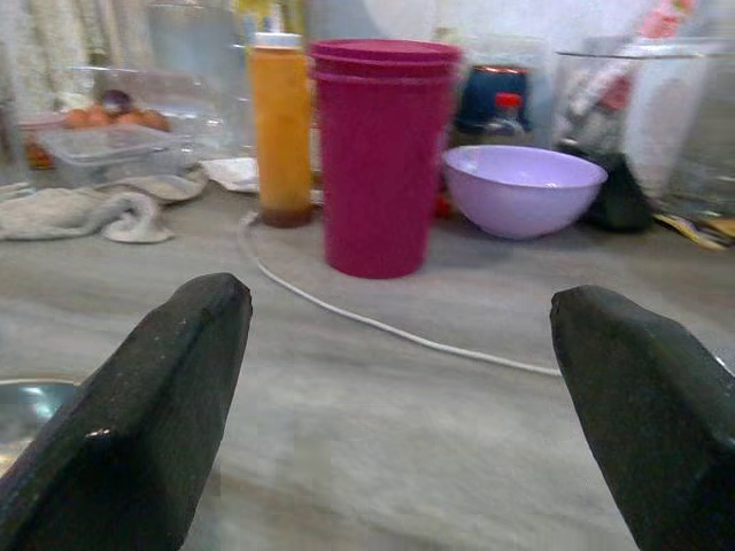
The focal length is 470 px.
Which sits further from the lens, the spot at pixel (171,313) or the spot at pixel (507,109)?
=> spot at pixel (507,109)
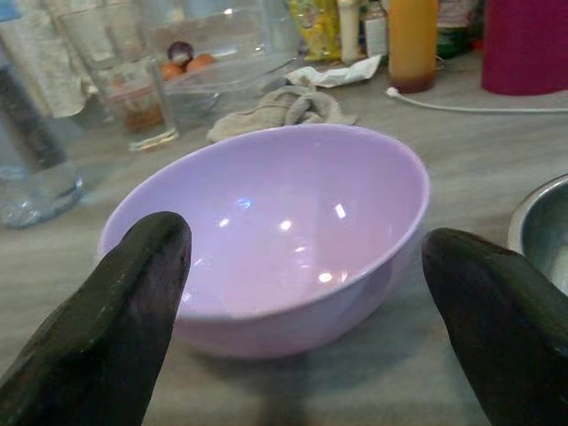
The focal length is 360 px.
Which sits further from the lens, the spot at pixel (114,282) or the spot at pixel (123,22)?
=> spot at pixel (123,22)
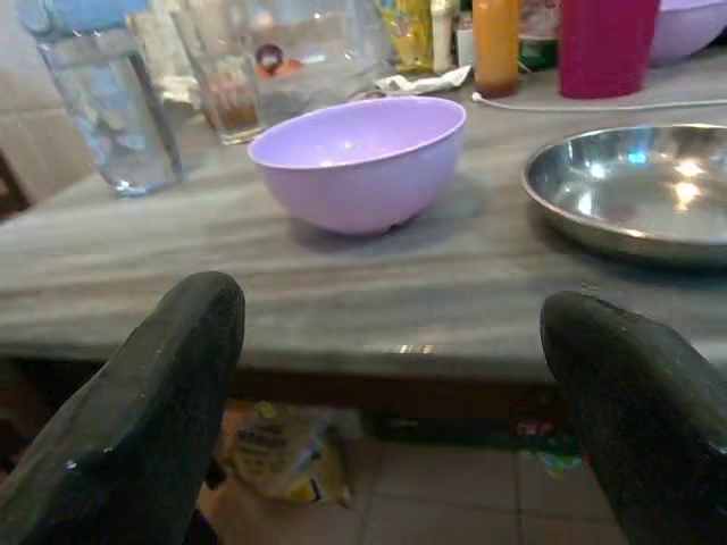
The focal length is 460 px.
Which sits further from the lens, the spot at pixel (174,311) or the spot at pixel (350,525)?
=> spot at pixel (350,525)
